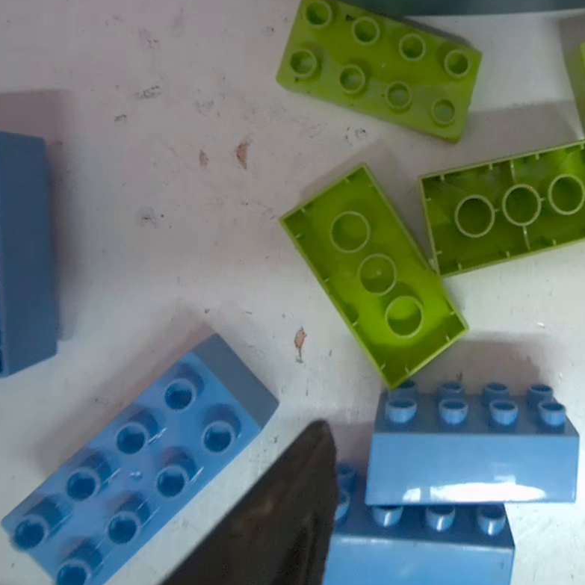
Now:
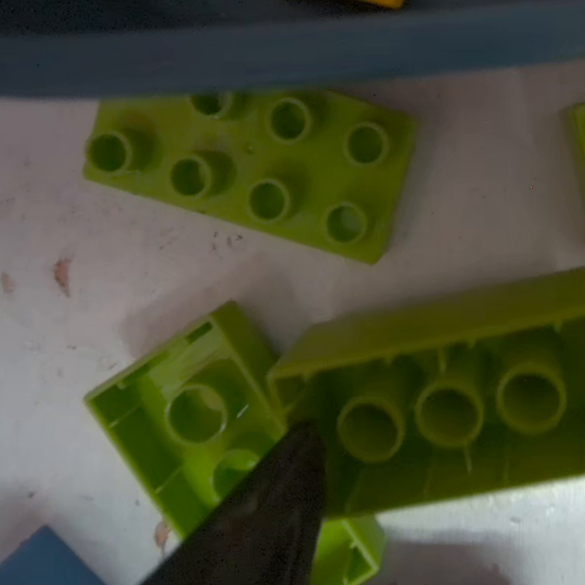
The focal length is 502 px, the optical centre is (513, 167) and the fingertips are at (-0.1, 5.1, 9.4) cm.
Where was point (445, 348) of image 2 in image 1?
[521, 160]
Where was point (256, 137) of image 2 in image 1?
[393, 56]
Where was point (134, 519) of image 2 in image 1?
[280, 329]
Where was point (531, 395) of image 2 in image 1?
[567, 192]
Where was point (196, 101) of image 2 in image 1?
[357, 34]
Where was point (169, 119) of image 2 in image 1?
[338, 46]
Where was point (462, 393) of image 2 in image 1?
[529, 191]
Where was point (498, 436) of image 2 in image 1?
[548, 217]
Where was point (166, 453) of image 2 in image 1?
[329, 258]
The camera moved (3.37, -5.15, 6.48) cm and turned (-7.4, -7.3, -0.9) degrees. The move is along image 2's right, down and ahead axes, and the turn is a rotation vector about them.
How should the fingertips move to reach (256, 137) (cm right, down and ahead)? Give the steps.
Same point in image 1: (393, 56)
Lens distortion: small
With the camera's turn undone = (393, 56) rotated by (7.4, 7.3, 0.9) degrees = (458, -13)
Shift in x = 458 − 256 = 202 px
Pixels from centre = 458 − 513 = -55 px
Depth = (focal length × move right − pixels from centre × move ahead) / shift = (502 × 3.37 − (-55) × 6.48) / 202 = (1691.74 − (-356.4)) / 202 = 2048.14 / 202 = 10.1 cm
Right of the camera = (x − centre x) × depth / focal length = (256 − 513) × 10.1 / 502 = -5.2 cm
Down from the camera = (y − centre y) × depth / focal length = (137 − 167) × 10.1 / 502 = -0.6 cm
From the fingertips = (right, down, depth) − fingertips = (-5.2, -0.6, 10.1) − (-0.1, 5.1, 9.4) = (-5.1, -5.7, 0.7) cm
Between the fingers? no
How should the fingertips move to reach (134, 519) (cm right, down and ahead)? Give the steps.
Same point in image 1: (280, 329)
Lens distortion: small
With the camera's turn undone = (280, 329) rotated by (7.4, 7.3, 0.9) degrees = (358, 251)
Shift in y = 251 − 519 = -268 px
Pixels from centre = 251 − 167 = 84 px
Depth = (focal length × move down − pixels from centre × move ahead) / shift = (502 × (-5.15) − 84 × 6.48) / (-268) = (-2585.3 − 544.32) / (-268) = -3129.62 / (-268) = 11.7 cm
Right of the camera ≈ -8.9 cm
Down from the camera ≈ 7.7 cm
From the fingertips = (right, down, depth) − fingertips = (-8.9, 7.7, 11.7) − (-0.1, 5.1, 9.4) = (-8.8, 2.6, 2.3) cm
Between the fingers? no
